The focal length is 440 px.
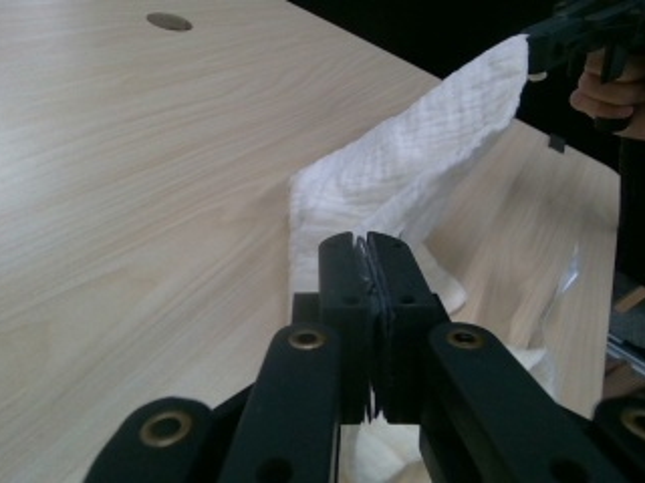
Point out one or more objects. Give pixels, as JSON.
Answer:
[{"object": "cloth", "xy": [416, 172]}]

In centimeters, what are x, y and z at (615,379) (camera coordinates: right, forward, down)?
(24.2, 36.0, 11.4)

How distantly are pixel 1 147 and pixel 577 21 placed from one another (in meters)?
0.368

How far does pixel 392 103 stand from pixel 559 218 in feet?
0.699

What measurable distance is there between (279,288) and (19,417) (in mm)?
134

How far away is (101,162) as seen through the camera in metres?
0.290

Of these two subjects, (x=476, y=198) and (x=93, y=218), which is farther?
(x=476, y=198)

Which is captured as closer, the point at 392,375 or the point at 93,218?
the point at 392,375

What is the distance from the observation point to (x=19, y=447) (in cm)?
16.4

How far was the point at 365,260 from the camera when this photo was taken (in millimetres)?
106

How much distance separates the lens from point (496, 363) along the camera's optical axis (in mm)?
65

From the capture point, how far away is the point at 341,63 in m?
0.536

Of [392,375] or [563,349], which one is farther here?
[563,349]

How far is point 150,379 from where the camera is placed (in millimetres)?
196

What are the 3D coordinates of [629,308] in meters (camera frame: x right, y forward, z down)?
(1.052, 1.494, 0.231)

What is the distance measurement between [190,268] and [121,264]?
3.6 cm

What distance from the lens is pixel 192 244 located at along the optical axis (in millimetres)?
261

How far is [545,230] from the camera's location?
38.6 cm
